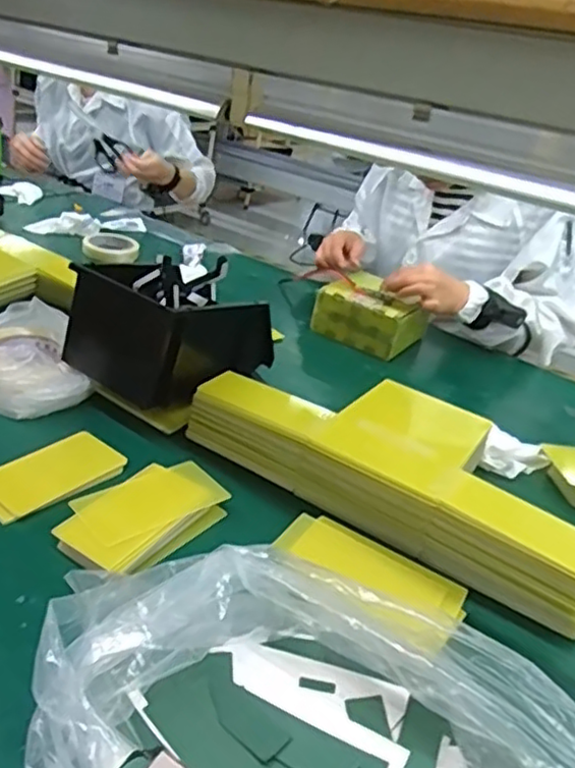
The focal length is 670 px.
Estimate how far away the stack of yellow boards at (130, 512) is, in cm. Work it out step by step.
Edges: (66, 555), (218, 484)
True size ≈ 15.6 cm
Size in the image = sqrt((218 - 66)^2 + (555 - 484)^2) = 168 px
Depth = focal length * true size / size in the image = 670 * 15.6 / 168 = 62.2 cm
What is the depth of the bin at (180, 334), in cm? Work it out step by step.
Edges: (63, 342), (274, 342)
True size ≈ 25.8 cm
Size in the image = 274 - 63 = 211 px
Depth = focal length * true size / size in the image = 670 * 25.8 / 211 = 81.9 cm
